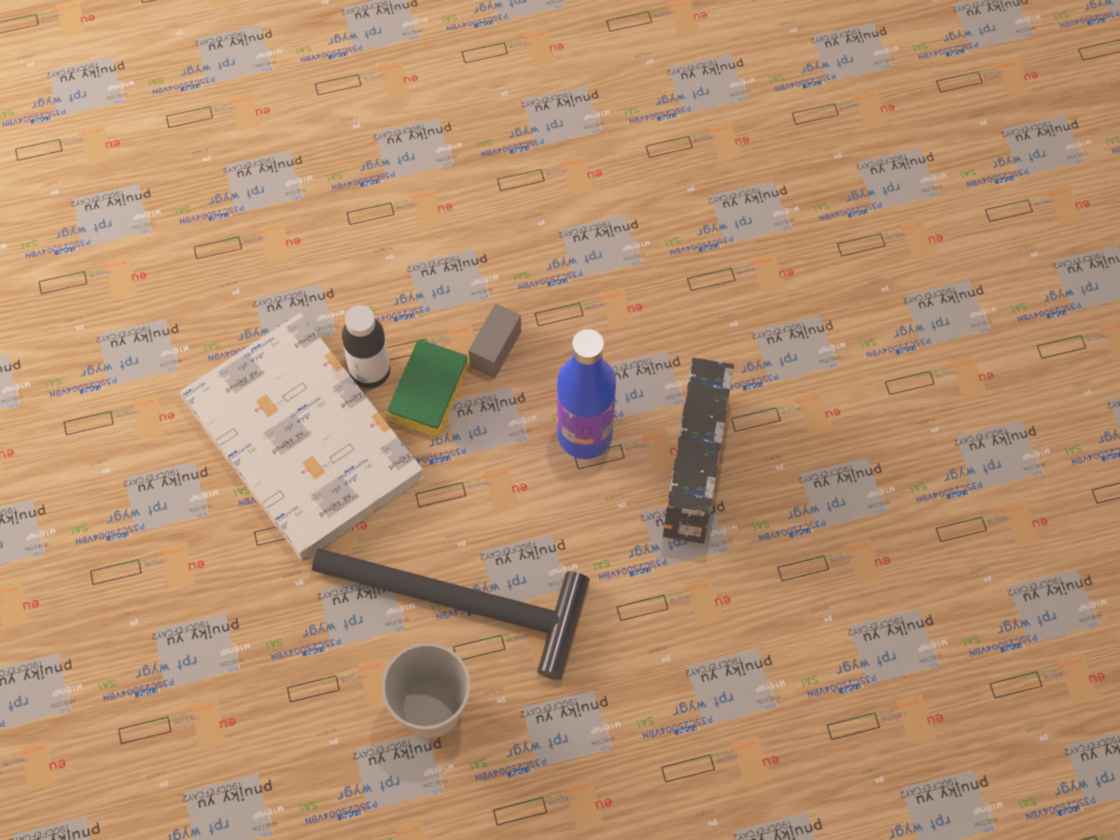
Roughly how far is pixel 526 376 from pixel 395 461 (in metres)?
0.179

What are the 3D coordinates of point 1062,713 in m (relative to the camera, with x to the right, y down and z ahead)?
(0.514, 0.300, 2.121)

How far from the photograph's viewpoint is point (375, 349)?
2179mm

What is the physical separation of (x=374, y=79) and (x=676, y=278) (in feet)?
1.412

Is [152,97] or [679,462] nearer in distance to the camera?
[679,462]

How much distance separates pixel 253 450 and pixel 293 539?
11.1 centimetres

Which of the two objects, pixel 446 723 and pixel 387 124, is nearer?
pixel 446 723

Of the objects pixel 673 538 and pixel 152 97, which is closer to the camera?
pixel 673 538

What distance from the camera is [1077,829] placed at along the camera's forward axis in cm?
207.5

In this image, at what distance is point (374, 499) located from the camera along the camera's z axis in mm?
2181

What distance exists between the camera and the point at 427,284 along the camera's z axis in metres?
2.310

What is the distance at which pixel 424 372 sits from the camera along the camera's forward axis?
2235 mm

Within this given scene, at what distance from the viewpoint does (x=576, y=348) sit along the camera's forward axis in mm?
2025

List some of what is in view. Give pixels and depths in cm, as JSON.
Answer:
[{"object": "hammer", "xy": [475, 602], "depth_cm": 214.0}, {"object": "box", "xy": [698, 451], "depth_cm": 213.2}]

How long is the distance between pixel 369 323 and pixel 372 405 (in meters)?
0.113

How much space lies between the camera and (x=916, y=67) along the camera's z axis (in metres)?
2.420

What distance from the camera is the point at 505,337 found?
2.237 m

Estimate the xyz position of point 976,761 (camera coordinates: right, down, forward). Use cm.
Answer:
(42.2, 34.5, 210.2)
